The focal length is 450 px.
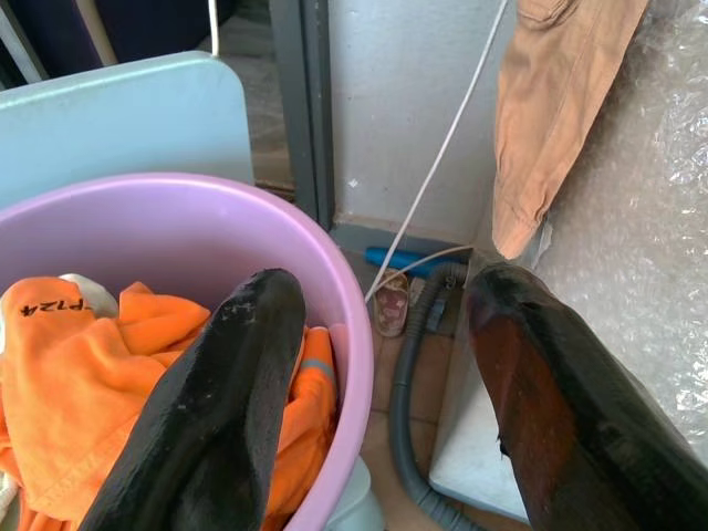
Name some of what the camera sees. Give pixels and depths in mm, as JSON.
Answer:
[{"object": "orange garment", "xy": [77, 364], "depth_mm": 228}]

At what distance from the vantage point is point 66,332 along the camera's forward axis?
9.92 inches

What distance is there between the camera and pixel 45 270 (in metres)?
0.36

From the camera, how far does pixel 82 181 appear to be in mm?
355

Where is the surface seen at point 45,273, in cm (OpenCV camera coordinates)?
(-25.0, 0.5, 35.8)

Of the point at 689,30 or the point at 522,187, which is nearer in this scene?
the point at 689,30

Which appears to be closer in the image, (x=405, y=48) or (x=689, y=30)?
(x=689, y=30)

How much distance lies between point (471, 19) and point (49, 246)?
64.2 centimetres

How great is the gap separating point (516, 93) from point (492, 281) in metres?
0.21

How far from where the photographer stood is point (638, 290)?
0.23 metres

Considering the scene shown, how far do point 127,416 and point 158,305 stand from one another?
0.09 meters

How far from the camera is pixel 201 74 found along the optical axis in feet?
1.27

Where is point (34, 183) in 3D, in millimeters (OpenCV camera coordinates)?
(-261, -68, 362)

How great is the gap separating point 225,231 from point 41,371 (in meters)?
0.18

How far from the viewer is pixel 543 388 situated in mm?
68

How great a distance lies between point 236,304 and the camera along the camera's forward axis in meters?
0.08

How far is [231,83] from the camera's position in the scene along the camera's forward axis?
0.41m

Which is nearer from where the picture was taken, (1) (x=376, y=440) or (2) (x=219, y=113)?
(2) (x=219, y=113)
